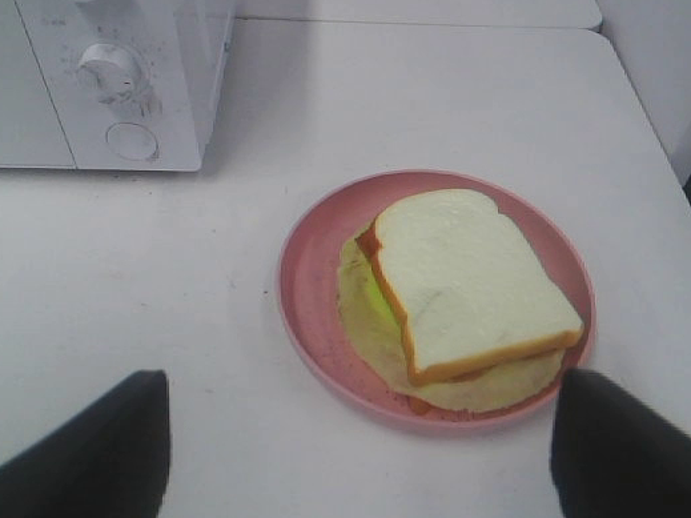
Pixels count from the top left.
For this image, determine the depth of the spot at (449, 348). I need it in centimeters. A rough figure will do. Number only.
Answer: 38
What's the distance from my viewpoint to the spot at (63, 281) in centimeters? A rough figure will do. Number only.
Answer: 47
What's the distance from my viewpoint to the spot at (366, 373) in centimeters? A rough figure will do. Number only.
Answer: 42
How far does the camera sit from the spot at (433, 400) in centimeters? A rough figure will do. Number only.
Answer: 39
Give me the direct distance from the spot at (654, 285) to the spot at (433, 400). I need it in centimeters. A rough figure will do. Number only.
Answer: 21
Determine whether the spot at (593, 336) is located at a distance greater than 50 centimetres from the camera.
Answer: No
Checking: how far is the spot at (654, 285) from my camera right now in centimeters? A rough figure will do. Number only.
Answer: 49
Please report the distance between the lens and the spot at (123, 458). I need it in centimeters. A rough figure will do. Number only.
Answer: 10
